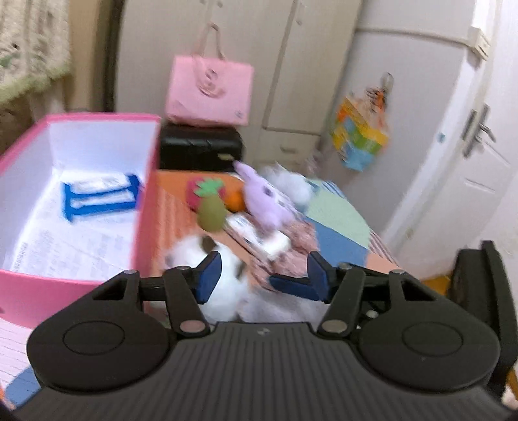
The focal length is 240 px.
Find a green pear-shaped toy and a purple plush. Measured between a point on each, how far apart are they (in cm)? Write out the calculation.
Green pear-shaped toy: at (211, 209), depth ≈ 30.7 cm
Purple plush: at (272, 209), depth ≈ 28.4 cm
Gap across the image ≈ 7.8 cm
Depth gap = 30.7 − 28.4 = 2.3 cm
Total distance = √(gap across the image² + depth gap²) = √(7.8² + 2.3²) = 8.1 cm
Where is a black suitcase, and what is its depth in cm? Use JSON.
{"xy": [186, 146], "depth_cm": 84.6}
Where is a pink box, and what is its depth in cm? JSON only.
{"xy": [85, 142], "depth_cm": 30.4}
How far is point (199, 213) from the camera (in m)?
0.311
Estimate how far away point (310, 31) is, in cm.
89.7
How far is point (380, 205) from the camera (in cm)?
88.7
